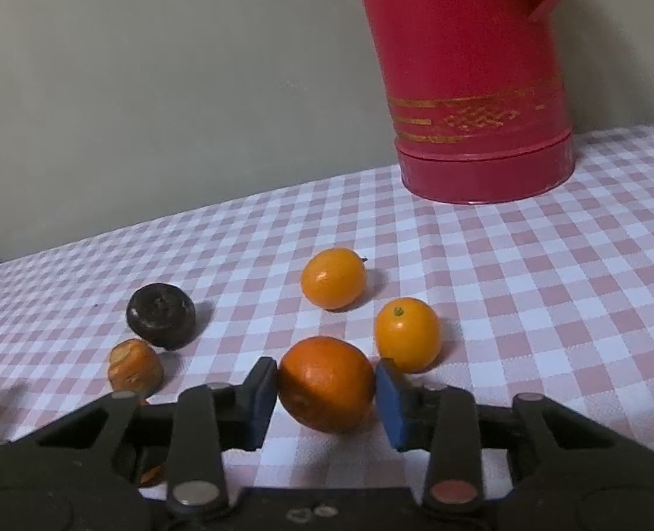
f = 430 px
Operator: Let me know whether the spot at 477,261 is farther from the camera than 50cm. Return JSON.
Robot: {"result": false}
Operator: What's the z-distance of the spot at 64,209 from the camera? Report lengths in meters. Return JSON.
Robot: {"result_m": 0.516}
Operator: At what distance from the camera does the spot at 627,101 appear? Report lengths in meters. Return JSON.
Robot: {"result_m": 0.355}
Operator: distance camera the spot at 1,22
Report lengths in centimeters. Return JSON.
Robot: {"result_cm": 38.2}
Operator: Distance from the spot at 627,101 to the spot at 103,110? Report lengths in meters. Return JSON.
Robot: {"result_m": 0.578}
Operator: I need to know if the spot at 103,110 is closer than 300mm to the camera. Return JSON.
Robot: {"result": false}
